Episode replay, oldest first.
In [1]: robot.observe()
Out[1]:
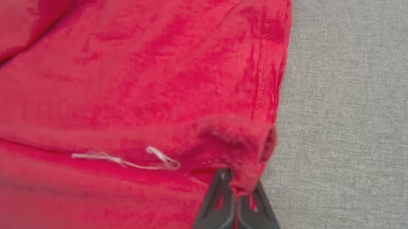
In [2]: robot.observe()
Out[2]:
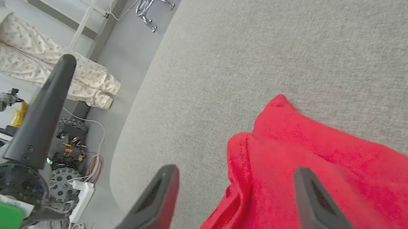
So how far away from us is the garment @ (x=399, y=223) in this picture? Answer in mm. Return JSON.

{"result_mm": 125}

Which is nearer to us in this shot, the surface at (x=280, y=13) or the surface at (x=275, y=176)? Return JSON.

{"result": "surface at (x=275, y=176)"}

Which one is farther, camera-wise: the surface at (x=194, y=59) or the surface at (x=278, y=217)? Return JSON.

{"result": "surface at (x=194, y=59)"}

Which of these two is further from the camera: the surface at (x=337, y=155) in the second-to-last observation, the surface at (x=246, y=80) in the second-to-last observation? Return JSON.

{"result": "surface at (x=246, y=80) in the second-to-last observation"}

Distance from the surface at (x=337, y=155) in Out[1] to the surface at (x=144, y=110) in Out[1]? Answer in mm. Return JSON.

{"result_mm": 132}

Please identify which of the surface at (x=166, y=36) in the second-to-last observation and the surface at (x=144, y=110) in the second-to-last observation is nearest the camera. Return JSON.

{"result": "surface at (x=144, y=110) in the second-to-last observation"}

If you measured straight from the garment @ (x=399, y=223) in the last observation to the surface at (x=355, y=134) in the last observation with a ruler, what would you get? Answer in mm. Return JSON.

{"result_mm": 67}

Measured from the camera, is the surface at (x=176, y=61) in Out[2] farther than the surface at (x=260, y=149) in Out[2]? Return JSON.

{"result": true}

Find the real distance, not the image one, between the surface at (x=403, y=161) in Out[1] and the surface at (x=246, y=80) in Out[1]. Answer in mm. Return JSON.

{"result_mm": 112}

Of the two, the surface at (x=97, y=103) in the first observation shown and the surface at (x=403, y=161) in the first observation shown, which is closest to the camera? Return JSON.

{"result": "surface at (x=403, y=161) in the first observation shown"}

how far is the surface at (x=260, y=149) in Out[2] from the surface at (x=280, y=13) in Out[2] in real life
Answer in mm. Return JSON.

{"result_mm": 157}

